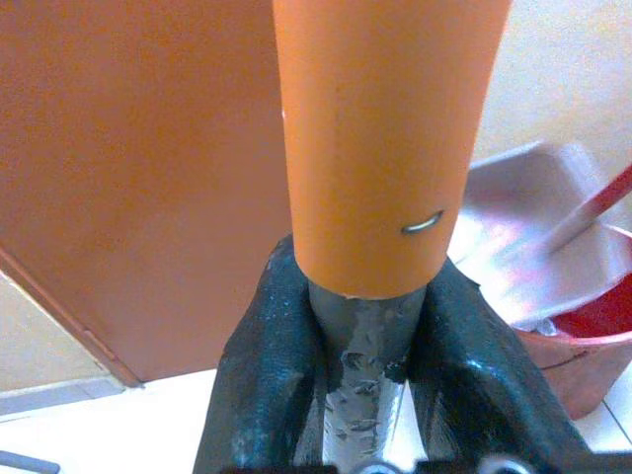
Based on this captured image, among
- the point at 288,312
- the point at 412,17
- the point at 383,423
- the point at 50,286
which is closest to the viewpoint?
the point at 412,17

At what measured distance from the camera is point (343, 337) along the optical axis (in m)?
0.07

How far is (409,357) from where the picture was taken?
77mm

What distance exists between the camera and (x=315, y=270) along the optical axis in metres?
0.06

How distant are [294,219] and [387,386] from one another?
0.04 meters

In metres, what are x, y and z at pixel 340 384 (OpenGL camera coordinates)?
(0.004, -0.029, -0.078)

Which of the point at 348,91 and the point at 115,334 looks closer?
the point at 348,91

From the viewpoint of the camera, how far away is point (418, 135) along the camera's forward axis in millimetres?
52

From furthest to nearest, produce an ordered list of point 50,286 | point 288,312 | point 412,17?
1. point 50,286
2. point 288,312
3. point 412,17

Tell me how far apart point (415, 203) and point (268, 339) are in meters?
0.03

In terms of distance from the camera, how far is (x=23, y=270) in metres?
0.79

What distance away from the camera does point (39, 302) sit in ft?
2.69

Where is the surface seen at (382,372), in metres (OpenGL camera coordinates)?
(0.012, -0.025, -0.075)

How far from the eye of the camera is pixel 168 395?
113.2 cm

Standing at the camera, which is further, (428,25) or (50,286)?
(50,286)

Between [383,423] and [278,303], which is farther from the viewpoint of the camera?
[383,423]

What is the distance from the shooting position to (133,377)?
964 millimetres

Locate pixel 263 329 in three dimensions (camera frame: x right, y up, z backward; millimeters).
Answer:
(-9, -15, -64)

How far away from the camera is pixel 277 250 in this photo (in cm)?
8.0
